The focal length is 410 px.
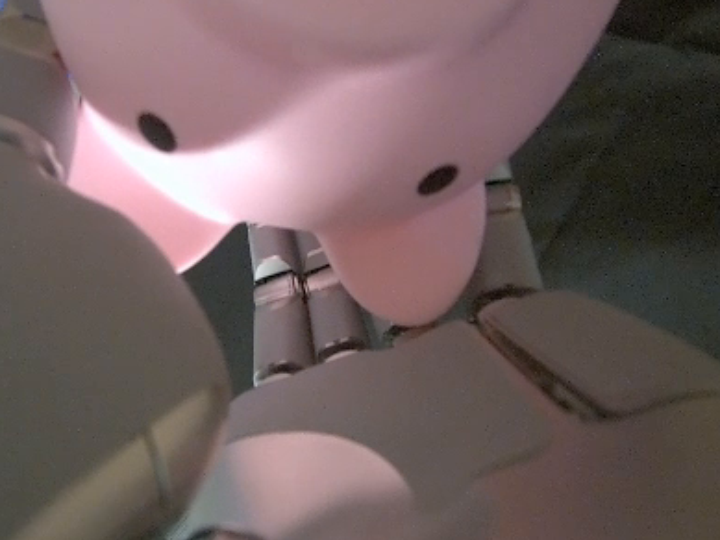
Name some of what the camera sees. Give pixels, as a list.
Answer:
- pig (330, 82)

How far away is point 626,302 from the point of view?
476 mm

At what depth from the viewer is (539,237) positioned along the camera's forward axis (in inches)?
19.56

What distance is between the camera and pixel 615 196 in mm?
467

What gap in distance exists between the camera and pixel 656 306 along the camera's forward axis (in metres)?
0.467

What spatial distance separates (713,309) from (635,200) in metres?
0.112

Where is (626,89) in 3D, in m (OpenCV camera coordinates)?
(0.252, -0.162, 0.454)

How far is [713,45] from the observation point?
428 mm

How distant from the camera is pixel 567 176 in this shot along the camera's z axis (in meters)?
0.481

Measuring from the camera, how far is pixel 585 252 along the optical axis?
19.02 inches

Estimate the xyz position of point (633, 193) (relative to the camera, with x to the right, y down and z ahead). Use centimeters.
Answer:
(26.1, -7.0, 46.2)

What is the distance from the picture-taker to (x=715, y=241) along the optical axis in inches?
17.49

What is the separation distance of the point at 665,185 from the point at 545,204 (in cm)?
9.7

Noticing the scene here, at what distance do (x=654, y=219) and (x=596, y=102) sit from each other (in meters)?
0.119
